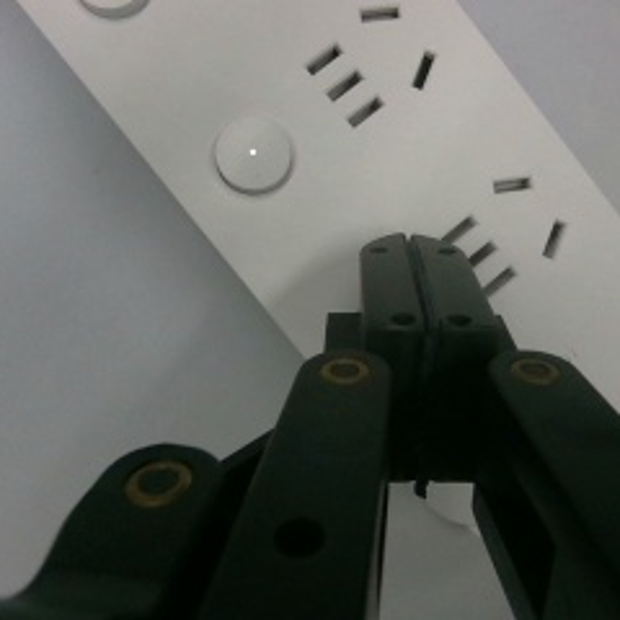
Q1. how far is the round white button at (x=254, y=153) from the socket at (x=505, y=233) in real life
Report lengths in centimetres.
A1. approx 5.1cm

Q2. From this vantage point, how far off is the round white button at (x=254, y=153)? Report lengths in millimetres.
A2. About 105mm.

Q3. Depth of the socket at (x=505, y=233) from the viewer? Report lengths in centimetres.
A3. Approximately 11.1cm.

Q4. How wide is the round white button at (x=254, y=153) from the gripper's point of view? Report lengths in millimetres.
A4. About 14mm across.

